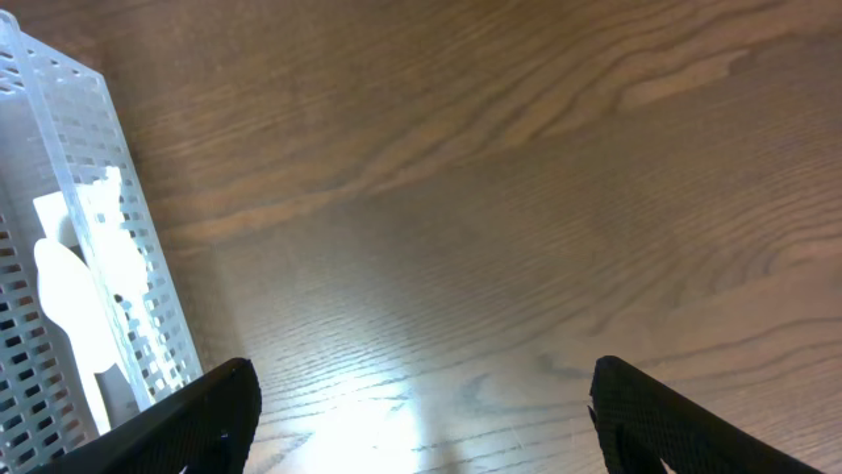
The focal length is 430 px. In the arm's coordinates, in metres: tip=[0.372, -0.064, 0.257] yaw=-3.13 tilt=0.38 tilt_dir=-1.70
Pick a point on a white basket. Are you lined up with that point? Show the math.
White basket: at (62, 142)
Going straight down, the gripper lands at: (401, 258)
Gap right in the picture ≈ -0.219 m
Gap up in the picture ≈ 0.084 m
Picture right, in the arm's axes = (cos(yaw), sin(yaw)) = (cos(-3.13), sin(-3.13)) = (-1.000, -0.012)
Picture up, in the arm's axes = (-sin(yaw), cos(yaw)) = (0.012, -1.000)
Move = gap right × picture right + gap up × picture up = -0.219 × (-1.000, -0.012) + 0.084 × (0.012, -1.000) = (0.220, -0.081) m
Target = tip + move = (0.372, -0.064) + (0.220, -0.081) = (0.592, -0.145) m
Distance to move = √(0.220² + (-0.081)²) = 0.234 m
Lined up (within 0.02 m)? 0.234 ≥ 0.02, so no
